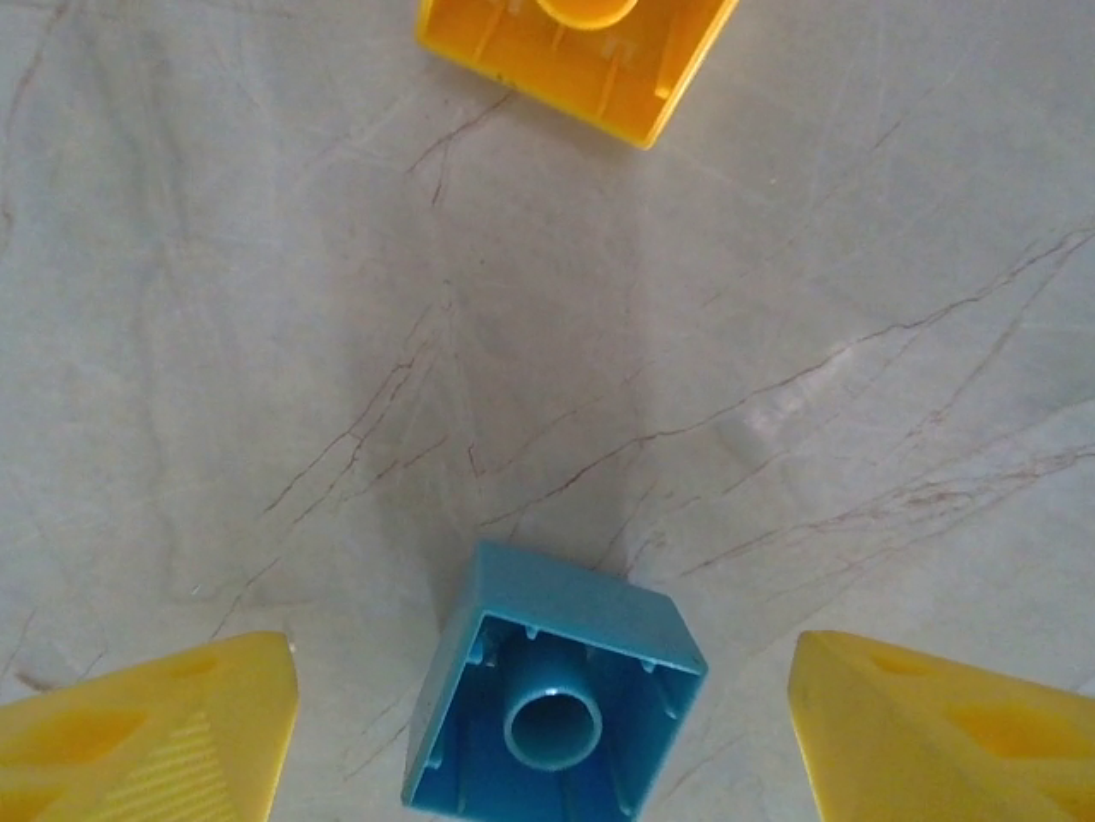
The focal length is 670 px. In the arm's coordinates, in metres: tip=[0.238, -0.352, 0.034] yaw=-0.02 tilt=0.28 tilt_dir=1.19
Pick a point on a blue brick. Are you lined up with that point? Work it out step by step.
Blue brick: pixel (556, 702)
Spot straight below the gripper: (543, 667)
Error right in the image ≈ 0.002 m
Error up in the image ≈ -0.005 m
Image right, in the arm's axes = (cos(yaw), sin(yaw)) = (cos(-0.02), sin(-0.02)) = (1.000, -0.020)
Image up, in the arm's axes = (-sin(yaw), cos(yaw)) = (0.020, 1.000)
Move = error right * image right + error up * image up = 0.002 * (1.000, -0.020) + (-0.005) * (0.020, 1.000) = (0.002, -0.005) m
New position = tip + move = (0.238, -0.352) + (0.002, -0.005) = (0.240, -0.357) m
Distance to move = sqrt(0.002^2 + (-0.005)^2) = 0.005 m
Lined up (within 0.02 m)? 0.005 < 0.02, so yes
